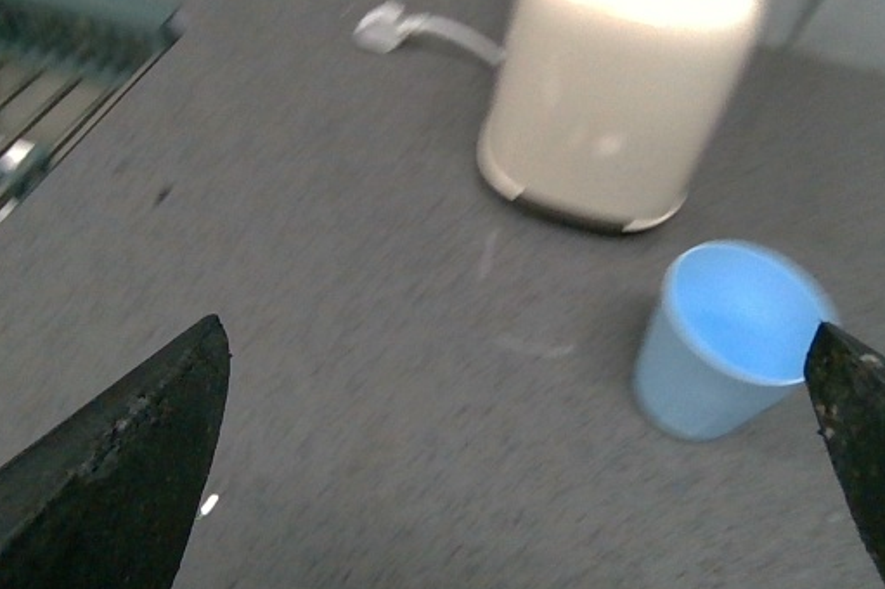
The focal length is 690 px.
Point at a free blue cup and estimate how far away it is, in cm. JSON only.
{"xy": [740, 310], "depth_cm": 36.0}
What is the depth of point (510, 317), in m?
0.396
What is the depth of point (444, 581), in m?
0.301
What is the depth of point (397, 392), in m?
0.359
